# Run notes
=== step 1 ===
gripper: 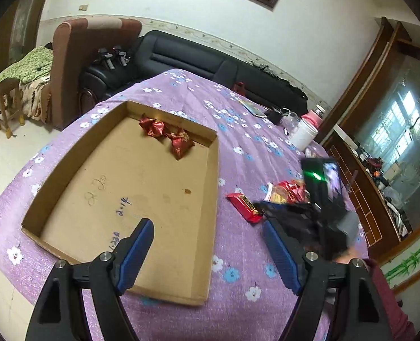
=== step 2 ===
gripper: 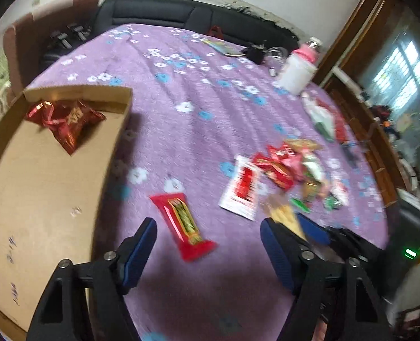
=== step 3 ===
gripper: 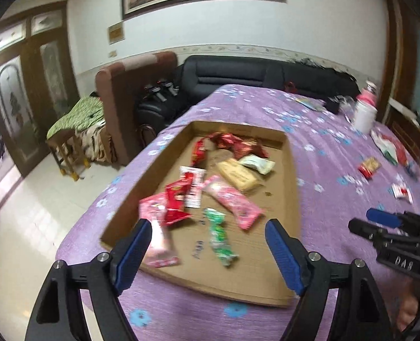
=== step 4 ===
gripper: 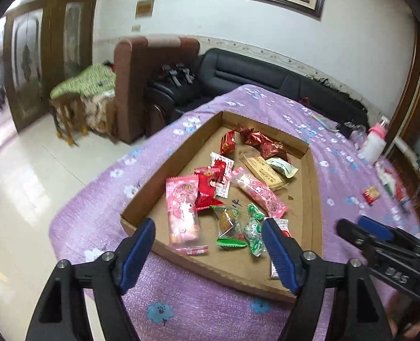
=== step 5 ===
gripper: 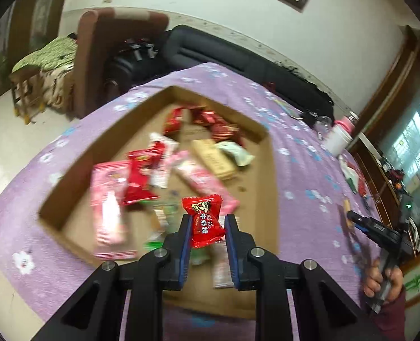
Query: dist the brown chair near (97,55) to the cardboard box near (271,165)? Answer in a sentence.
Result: The vector from the brown chair near (97,55) to the cardboard box near (271,165) has a length of 129.1cm.
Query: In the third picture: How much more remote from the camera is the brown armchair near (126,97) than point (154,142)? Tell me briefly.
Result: Depth-wise, the brown armchair near (126,97) exceeds point (154,142) by 77.2cm.
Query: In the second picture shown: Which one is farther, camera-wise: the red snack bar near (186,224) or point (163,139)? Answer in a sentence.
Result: Looking at the red snack bar near (186,224) and point (163,139), the one further back is point (163,139).
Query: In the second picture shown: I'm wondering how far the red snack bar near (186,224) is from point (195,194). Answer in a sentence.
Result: The estimated distance from the red snack bar near (186,224) to point (195,194) is 4.1cm.
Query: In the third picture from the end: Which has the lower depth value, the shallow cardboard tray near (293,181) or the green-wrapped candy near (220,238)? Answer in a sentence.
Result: Looking at the shallow cardboard tray near (293,181) and the green-wrapped candy near (220,238), the camera sits closer to the green-wrapped candy.
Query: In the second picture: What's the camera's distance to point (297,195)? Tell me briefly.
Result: The distance between the lens and point (297,195) is 22.3cm.
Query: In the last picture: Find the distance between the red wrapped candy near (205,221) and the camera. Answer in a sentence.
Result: Seen from the camera, the red wrapped candy near (205,221) lies at a depth of 11.4cm.
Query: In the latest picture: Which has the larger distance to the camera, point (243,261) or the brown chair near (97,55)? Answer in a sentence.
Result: For point (243,261) versus the brown chair near (97,55), the deeper object is the brown chair near (97,55).
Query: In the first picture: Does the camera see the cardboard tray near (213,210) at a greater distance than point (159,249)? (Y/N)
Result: Y
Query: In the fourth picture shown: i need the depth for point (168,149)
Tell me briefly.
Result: Point (168,149) has a depth from the camera of 27.0cm.
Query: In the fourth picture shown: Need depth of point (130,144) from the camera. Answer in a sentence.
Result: From where the picture was taken, point (130,144) is about 144.9cm away.
